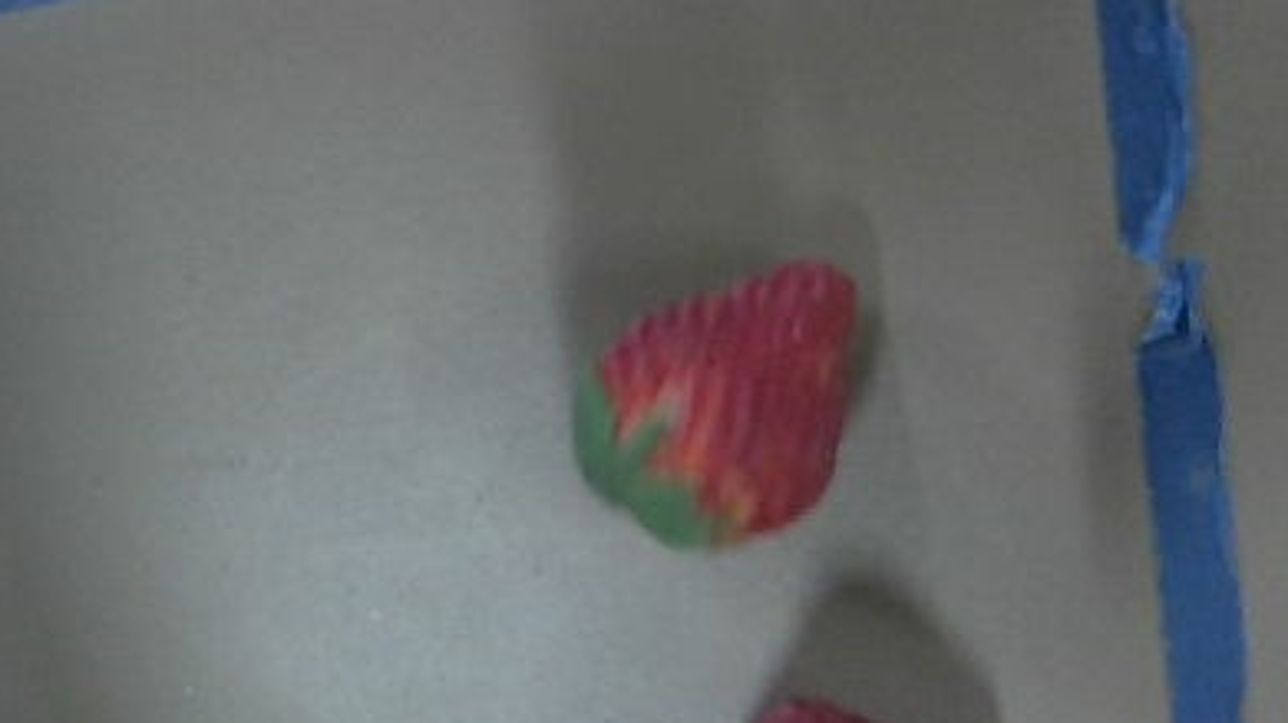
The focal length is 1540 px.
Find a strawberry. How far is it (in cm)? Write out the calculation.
Pixel: (708, 417)
Edge pixels: (582, 467), (846, 373)
Size in the image = sqrt((846 - 582)^2 + (467 - 373)^2) = 280 px
Actual size: about 3.6 cm
Depth = focal length * actual size / size in the image = 1540 * 3.6 / 280 = 19.8 cm
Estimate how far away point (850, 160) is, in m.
0.192
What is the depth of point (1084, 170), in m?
0.187
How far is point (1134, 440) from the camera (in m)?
0.193
